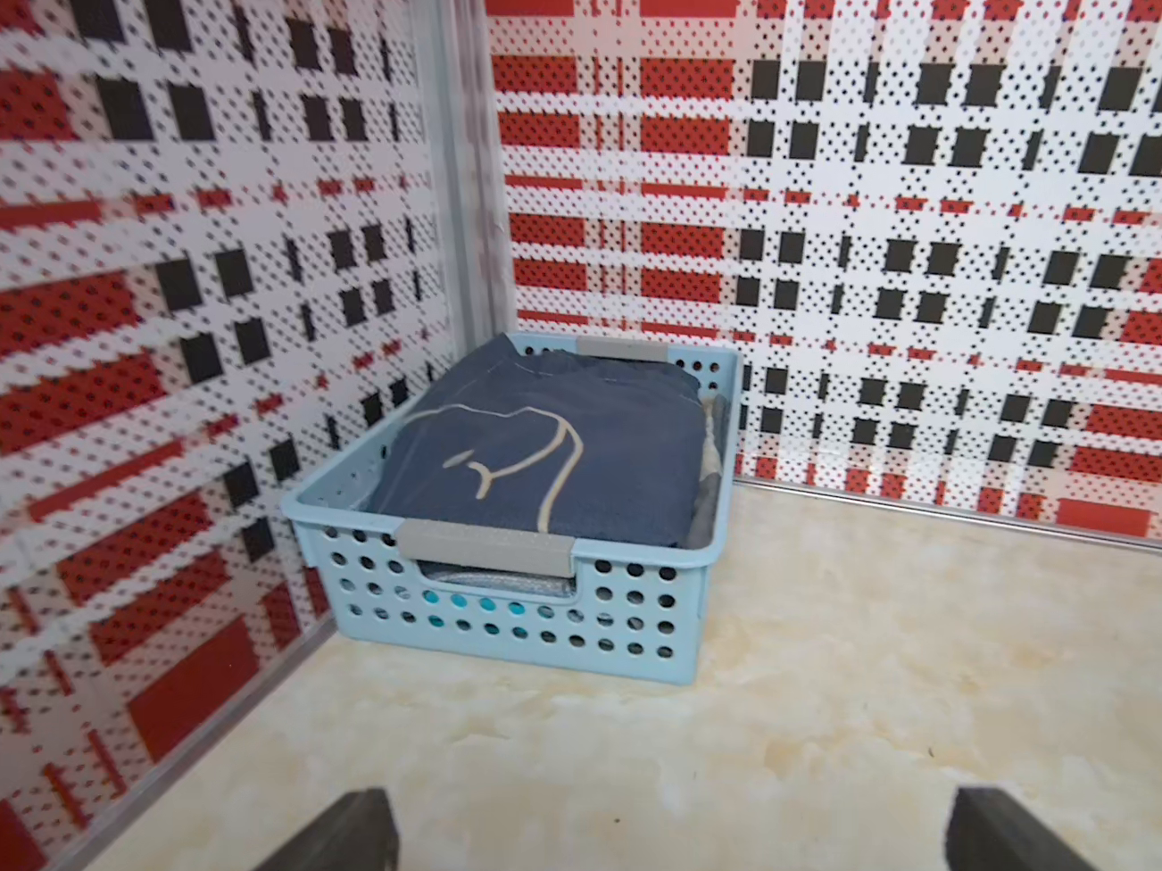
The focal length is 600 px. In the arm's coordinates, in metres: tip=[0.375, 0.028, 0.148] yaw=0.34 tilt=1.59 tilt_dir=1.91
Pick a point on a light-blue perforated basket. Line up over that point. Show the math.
Light-blue perforated basket: at (508, 619)
Spot straight below the gripper: below the image
Error right in the image ≈ -0.074 m
Error up in the image ≈ 0.178 m
Image right, in the arm's axes = (cos(yaw), sin(yaw)) = (cos(0.34), sin(0.34)) = (0.943, 0.333)
Image up, in the arm's axes = (-sin(yaw), cos(yaw)) = (-0.333, 0.943)
Move = error right * image right + error up * image up = -0.074 * (0.943, 0.333) + 0.178 * (-0.333, 0.943) = (-0.129, 0.143) m
Goal = tip + move = (0.375, 0.028) + (-0.129, 0.143) = (0.246, 0.171) m
Length of the move = sqrt((-0.129)^2 + 0.143^2) = 0.193 m
Lined up already (within 0.02 m)? 0.193 >= 0.02, so no
